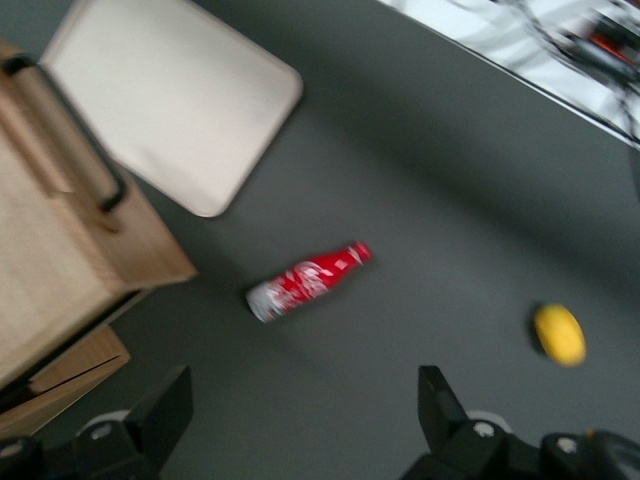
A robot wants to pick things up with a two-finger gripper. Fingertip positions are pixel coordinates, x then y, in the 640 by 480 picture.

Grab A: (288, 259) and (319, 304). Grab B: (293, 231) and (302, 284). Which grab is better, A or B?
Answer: A

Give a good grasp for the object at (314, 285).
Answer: [[299, 256], [321, 299]]

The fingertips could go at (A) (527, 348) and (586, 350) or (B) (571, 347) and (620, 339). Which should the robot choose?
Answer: A

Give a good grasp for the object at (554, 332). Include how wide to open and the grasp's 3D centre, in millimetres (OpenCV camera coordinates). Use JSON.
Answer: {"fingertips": [[529, 340], [582, 326]], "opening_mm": 80, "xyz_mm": [345, 139, 570]}

